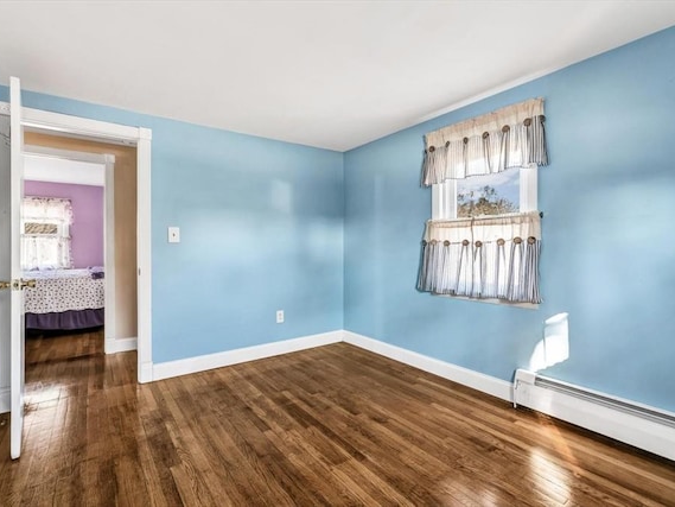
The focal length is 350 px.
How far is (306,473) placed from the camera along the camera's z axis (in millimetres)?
1718

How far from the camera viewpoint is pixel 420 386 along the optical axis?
9.23 feet

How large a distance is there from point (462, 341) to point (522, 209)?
1129 mm

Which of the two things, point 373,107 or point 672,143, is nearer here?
point 672,143

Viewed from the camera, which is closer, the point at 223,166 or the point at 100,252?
the point at 223,166

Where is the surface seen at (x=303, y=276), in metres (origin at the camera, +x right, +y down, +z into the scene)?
(-0.38, 0.25, 3.80)

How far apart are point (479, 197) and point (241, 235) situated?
7.07ft

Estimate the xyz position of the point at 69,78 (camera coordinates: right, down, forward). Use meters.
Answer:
(-1.79, -1.16, 2.23)

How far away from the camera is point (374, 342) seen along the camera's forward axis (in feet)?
12.0

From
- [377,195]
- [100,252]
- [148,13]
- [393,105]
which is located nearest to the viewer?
[148,13]

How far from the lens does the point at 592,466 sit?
1809mm

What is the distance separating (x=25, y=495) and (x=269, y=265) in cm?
237

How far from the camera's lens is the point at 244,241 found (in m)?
3.37

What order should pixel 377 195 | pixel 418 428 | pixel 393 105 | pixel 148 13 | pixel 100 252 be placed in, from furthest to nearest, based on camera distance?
1. pixel 100 252
2. pixel 377 195
3. pixel 393 105
4. pixel 418 428
5. pixel 148 13

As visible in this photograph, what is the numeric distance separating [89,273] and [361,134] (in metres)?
4.17

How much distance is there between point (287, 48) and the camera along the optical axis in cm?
195

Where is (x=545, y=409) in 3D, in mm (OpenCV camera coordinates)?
(1351, 1016, 2321)

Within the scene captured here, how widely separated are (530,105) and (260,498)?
9.16 ft

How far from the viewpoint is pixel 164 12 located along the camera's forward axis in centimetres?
164

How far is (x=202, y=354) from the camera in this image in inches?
123

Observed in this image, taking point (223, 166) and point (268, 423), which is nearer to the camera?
point (268, 423)

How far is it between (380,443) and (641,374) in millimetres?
1485

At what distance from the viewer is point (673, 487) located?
5.42 ft
